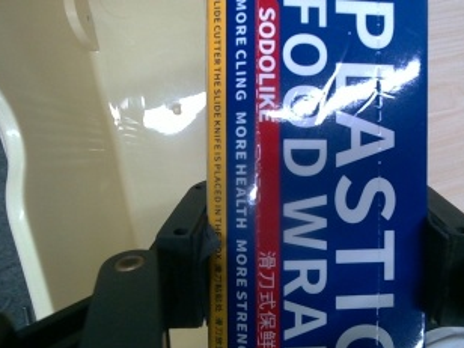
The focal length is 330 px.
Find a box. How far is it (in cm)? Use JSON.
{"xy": [317, 73], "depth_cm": 8.0}
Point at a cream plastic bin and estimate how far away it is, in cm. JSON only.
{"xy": [83, 70], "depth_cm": 30.0}
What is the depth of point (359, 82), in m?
0.08
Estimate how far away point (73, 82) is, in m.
0.28
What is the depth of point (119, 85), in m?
0.32
